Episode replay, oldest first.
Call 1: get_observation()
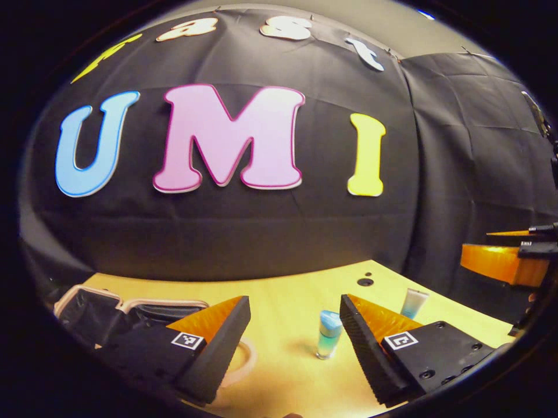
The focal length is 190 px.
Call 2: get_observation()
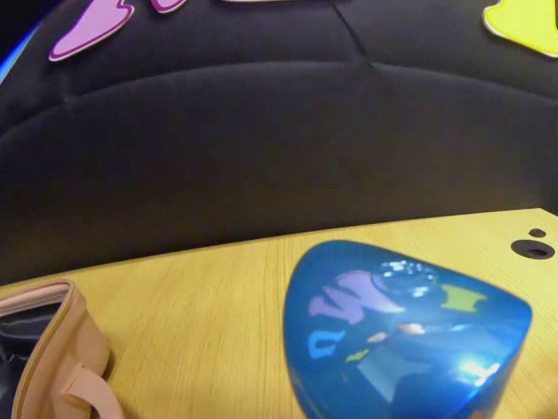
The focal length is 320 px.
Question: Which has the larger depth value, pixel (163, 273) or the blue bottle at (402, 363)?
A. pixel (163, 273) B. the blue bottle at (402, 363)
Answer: A

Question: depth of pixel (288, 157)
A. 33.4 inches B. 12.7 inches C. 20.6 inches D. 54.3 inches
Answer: B

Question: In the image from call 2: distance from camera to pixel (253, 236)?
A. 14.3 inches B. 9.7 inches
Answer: A

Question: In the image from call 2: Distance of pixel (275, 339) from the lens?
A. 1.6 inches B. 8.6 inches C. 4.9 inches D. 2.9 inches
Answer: B

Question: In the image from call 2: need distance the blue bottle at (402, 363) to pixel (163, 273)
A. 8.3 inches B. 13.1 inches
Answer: B

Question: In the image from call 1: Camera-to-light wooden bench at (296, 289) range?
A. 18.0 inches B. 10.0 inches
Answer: A

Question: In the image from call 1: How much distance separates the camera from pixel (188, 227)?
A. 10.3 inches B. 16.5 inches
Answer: B

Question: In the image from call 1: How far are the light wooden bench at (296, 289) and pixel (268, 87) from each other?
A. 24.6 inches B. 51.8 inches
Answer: A

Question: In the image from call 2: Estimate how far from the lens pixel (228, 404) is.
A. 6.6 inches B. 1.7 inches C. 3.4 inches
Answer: A

